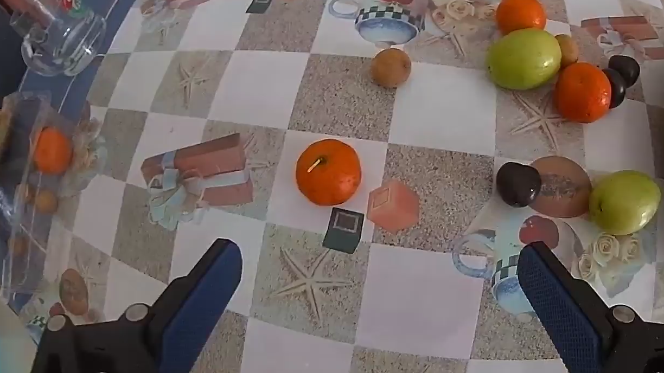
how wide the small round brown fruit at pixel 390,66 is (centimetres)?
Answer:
2.5 centimetres
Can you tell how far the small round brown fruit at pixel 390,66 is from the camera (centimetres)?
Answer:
20.0 centimetres
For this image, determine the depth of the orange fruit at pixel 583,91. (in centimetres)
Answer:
17.3 centimetres
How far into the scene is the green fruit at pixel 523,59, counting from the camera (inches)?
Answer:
7.1 inches
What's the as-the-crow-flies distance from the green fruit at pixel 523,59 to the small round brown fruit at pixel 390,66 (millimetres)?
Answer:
81 millimetres
